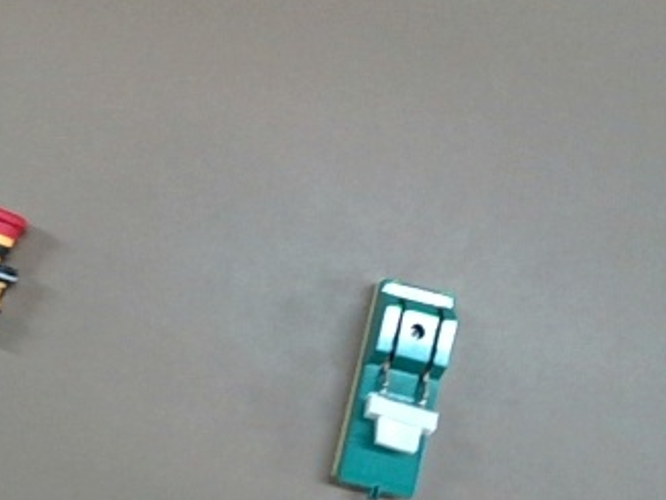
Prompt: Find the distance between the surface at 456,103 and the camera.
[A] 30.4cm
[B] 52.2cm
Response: B

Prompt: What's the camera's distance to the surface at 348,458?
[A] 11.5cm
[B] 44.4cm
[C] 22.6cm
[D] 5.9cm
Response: B

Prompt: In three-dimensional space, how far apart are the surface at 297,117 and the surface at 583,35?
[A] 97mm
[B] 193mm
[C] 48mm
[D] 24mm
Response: B

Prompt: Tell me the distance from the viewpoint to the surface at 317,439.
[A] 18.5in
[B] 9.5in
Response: A

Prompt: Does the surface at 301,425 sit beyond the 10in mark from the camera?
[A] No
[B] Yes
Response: B

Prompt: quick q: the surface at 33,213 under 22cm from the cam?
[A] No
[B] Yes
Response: A

